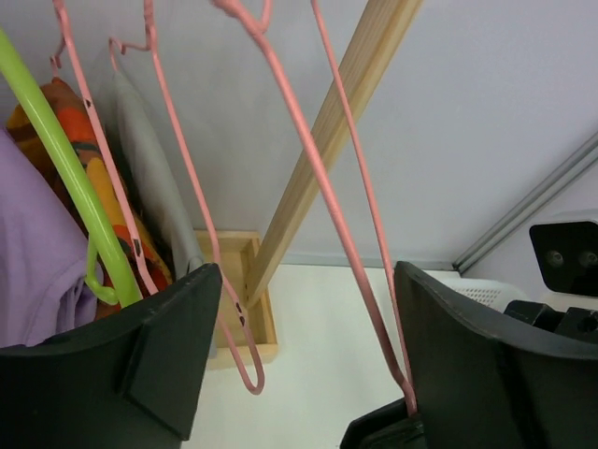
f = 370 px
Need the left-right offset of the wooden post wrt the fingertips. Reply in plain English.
The horizontal offset in the image from the tool tip to the wooden post is 2.2 inches to the right.
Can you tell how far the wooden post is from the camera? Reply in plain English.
Seen from the camera, the wooden post lies at a depth of 10.5 inches.
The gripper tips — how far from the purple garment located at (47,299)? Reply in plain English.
Right now, the purple garment is 7.4 inches from the gripper tips.
